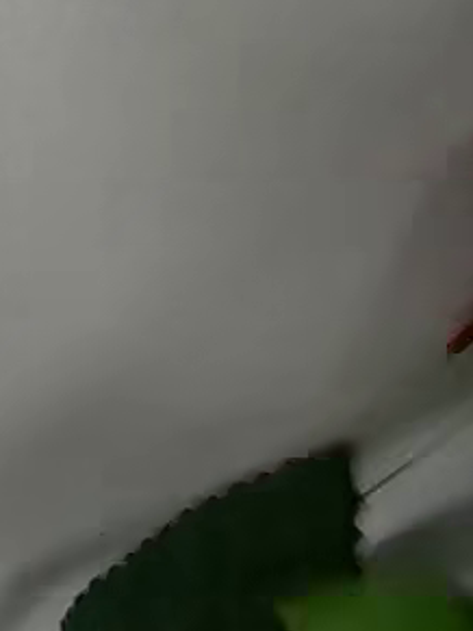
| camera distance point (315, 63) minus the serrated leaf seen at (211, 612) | -1in |
